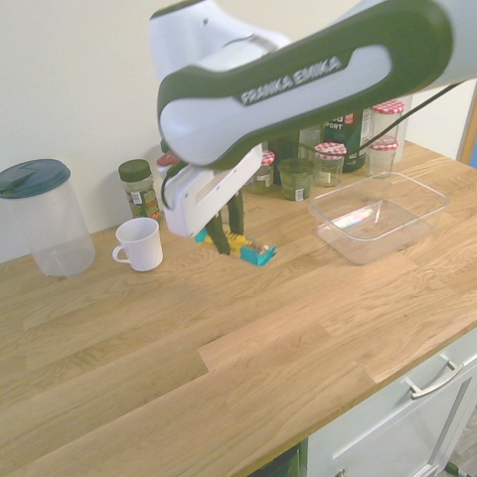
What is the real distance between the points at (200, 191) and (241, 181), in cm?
9.4
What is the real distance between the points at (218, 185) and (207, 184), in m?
0.02
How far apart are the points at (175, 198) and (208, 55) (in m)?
0.17
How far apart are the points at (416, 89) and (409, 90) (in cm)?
1.0
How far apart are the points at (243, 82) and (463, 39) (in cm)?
15.1
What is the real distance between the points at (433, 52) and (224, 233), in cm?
39.6
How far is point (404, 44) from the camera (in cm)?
24.6
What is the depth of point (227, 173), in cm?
54.8
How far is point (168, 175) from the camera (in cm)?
46.7
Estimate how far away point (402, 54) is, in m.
0.25
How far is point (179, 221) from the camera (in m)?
0.50
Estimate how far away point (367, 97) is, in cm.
27.4
